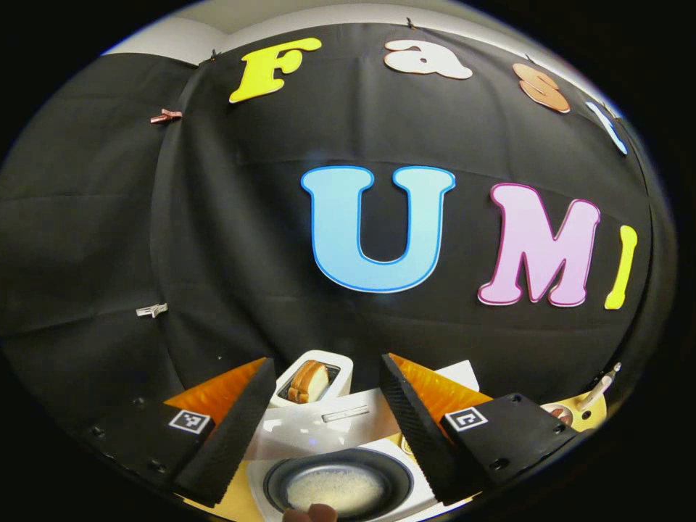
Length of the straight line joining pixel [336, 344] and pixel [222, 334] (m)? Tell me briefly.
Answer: approx 0.360 metres
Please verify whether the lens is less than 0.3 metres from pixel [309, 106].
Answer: No
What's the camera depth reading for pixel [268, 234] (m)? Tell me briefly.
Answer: Around 0.522 metres.
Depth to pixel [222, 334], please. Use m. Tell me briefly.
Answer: The depth is 0.597 metres.
